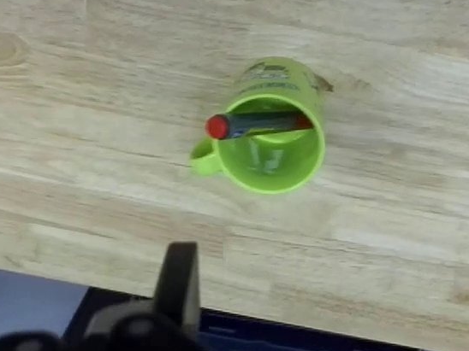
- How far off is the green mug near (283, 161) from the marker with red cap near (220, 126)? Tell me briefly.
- Estimated: 9.8 cm.
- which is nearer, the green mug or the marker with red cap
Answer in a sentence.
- The marker with red cap is closest.
